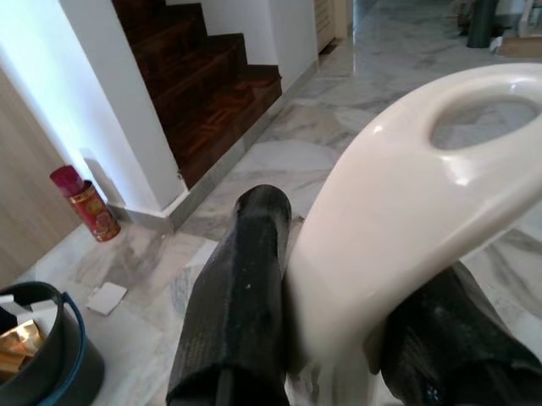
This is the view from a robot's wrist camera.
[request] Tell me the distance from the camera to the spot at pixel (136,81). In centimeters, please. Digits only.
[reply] 106.3
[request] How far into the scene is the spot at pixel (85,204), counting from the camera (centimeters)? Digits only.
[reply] 123.9
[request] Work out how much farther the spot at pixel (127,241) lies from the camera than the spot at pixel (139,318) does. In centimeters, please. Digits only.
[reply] 28.9
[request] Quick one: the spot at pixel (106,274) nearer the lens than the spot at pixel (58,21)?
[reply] nope
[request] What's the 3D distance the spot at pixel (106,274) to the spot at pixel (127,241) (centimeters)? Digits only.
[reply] 16.1
